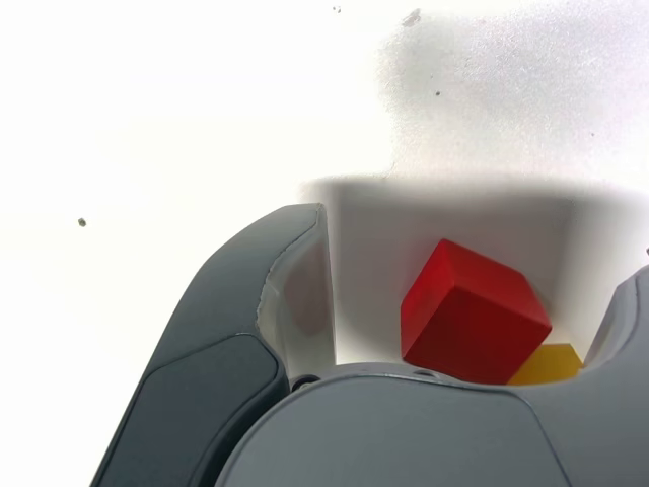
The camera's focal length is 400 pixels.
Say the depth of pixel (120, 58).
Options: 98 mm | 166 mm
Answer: 166 mm
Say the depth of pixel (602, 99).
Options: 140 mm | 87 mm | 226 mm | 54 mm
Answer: 140 mm
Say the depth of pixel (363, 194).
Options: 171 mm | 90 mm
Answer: 171 mm
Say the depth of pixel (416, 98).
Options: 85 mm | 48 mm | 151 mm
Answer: 151 mm
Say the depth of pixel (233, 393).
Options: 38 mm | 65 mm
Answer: 65 mm
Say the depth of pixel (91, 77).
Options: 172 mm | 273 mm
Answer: 172 mm
